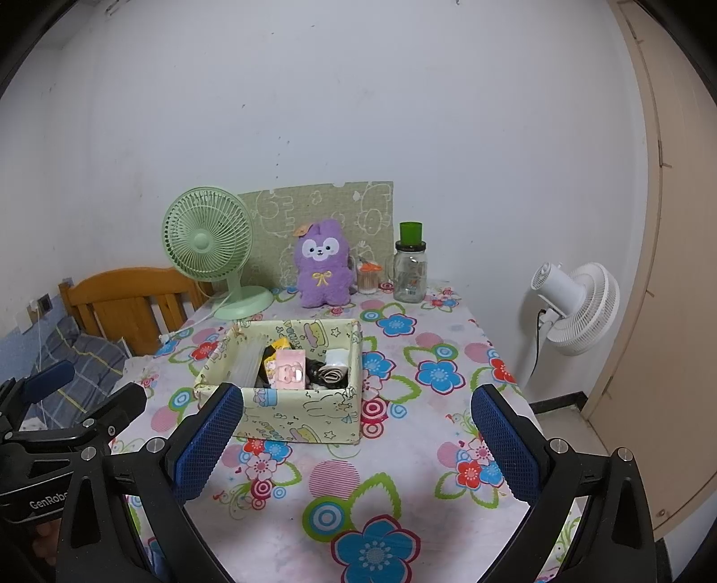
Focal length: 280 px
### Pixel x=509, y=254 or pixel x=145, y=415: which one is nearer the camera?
That would be pixel x=145, y=415.

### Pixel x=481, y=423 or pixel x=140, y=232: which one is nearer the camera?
That would be pixel x=481, y=423.

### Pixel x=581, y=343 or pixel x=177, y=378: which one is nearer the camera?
That would be pixel x=177, y=378.

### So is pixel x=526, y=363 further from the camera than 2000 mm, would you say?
no

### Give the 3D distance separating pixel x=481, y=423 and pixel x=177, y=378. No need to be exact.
Just about 515 mm.

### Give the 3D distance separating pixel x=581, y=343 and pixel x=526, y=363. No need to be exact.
My estimate is 397 mm.

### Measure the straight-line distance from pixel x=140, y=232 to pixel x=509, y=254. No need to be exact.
It comes to 1182 mm.

